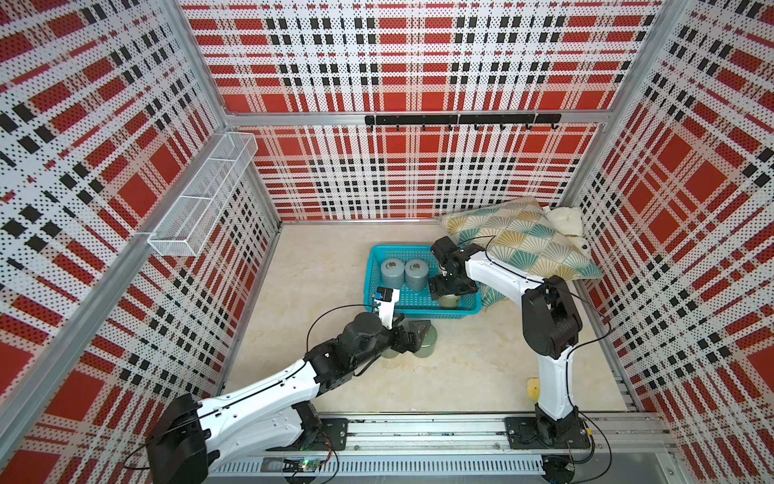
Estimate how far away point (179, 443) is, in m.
0.40
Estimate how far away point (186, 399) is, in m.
0.44
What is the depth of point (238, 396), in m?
0.47
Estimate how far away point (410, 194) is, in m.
1.20
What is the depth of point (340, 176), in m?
1.12
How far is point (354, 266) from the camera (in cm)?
111.3
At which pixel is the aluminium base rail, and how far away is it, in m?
(331, 443), 0.735 m
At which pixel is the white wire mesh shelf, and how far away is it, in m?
(183, 231), 0.695 m
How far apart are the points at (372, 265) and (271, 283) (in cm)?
38.9
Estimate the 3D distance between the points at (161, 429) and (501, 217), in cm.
98.0
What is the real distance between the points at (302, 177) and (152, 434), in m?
0.88
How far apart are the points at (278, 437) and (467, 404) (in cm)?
47.2
